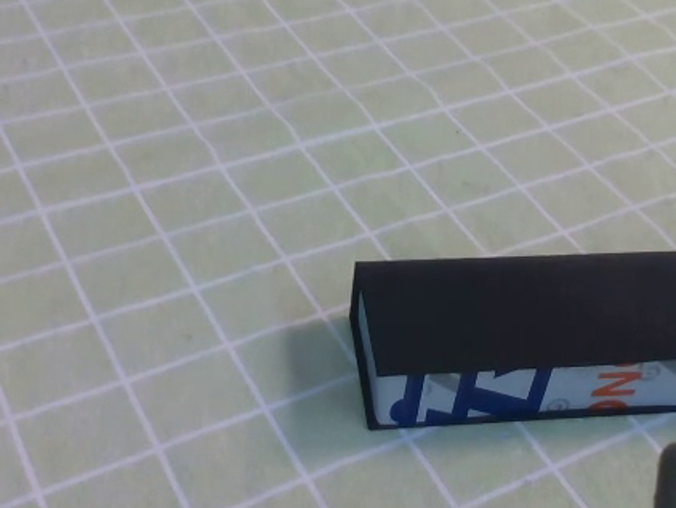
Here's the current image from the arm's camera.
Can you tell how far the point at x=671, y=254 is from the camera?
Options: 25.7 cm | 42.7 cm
42.7 cm
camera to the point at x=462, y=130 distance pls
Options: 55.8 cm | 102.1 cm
55.8 cm
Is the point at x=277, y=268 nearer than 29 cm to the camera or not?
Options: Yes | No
No
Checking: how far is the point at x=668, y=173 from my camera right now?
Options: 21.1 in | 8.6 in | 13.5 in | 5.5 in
21.1 in
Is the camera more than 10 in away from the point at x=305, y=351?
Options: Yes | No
Yes
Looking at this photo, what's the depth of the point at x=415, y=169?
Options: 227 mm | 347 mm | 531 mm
531 mm
